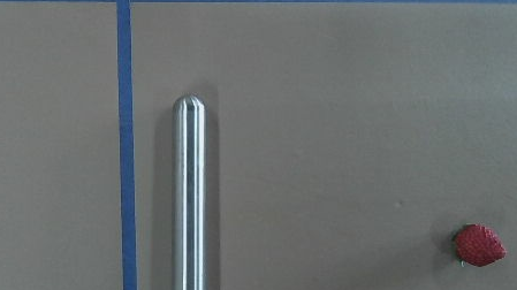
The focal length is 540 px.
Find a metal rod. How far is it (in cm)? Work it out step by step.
Pixel: (188, 249)
Edges: (174, 222), (203, 222)
Apparent size = 203 - 174 = 29 px
Actual size ≈ 2.0 cm
Depth = focal length × actual size / apparent size = 540 × 2.0 / 29 = 37.2 cm
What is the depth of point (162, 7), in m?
0.387
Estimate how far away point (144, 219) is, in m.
0.383
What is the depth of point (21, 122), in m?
0.374
